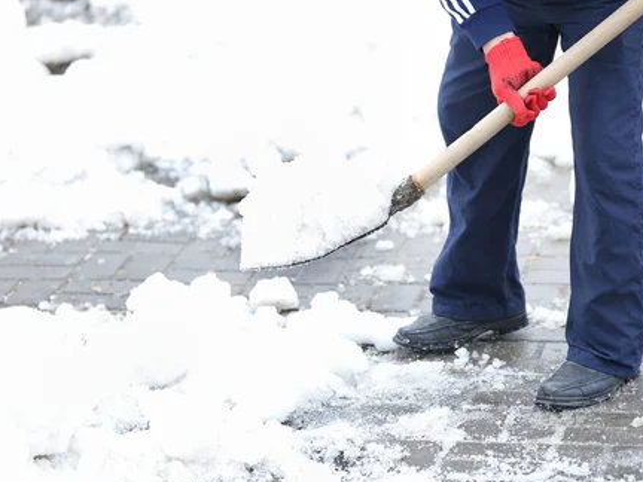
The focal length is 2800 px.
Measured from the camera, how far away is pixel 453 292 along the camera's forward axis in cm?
838

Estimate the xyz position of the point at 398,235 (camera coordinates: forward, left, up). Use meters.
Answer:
(9.97, -0.27, 0.02)

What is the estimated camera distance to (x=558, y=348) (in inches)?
324

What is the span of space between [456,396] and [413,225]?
7.74ft

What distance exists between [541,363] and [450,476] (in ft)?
3.84

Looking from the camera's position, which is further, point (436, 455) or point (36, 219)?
point (36, 219)

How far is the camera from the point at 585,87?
737 centimetres

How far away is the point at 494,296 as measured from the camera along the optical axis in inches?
328

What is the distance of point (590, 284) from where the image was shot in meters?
7.65

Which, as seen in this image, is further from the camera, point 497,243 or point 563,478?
point 497,243

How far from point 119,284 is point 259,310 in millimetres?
1137

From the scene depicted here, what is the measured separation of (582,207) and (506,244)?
26.9 inches

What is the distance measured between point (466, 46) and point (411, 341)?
3.26 ft

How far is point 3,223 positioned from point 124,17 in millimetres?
3016

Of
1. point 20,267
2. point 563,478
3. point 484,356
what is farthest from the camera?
point 20,267

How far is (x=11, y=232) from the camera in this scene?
1065 centimetres

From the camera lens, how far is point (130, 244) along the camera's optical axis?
10.3 metres

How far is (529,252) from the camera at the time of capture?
9.52 metres

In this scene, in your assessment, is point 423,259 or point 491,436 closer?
point 491,436

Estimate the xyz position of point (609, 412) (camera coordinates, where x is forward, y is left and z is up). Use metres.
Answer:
(7.43, -0.77, -0.46)

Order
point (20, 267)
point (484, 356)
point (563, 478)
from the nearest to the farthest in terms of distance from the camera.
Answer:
point (563, 478) → point (484, 356) → point (20, 267)

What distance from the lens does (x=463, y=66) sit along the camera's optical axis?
7816 mm

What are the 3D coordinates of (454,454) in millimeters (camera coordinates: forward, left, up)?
(7178, -342, -548)
